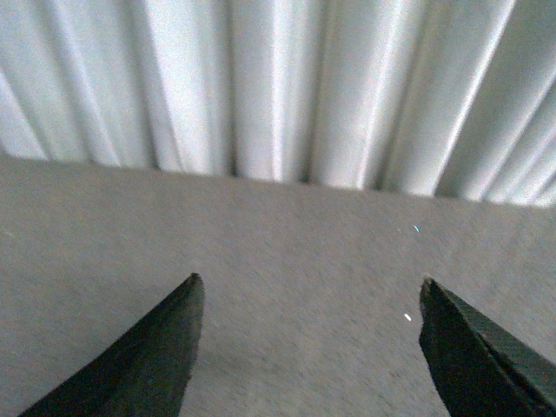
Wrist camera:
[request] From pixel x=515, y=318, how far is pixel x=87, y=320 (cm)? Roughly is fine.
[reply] 49 centimetres
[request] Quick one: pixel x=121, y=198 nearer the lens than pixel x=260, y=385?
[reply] No
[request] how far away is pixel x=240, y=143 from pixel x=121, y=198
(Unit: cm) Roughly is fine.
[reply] 21 centimetres
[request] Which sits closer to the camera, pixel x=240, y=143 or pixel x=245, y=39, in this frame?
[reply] Pixel x=245, y=39
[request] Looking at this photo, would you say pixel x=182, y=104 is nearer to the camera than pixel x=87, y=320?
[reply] No
